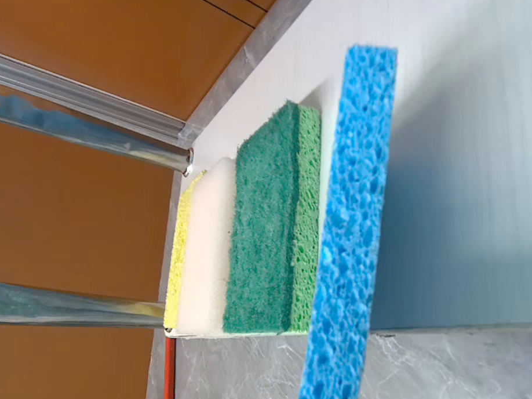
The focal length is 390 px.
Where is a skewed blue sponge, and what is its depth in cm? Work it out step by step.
Location: (358, 167)
Opposite edges: (315, 298), (371, 305)
Size in the image = √((371 − 315)² + (305 − 298)²) = 56 px
True size ≈ 1.5 cm
Depth = focal length × true size ÷ size in the image = 390 × 1.5 ÷ 56 = 10.4 cm
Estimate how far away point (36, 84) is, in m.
0.700
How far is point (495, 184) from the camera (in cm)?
12.7
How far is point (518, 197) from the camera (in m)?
0.120
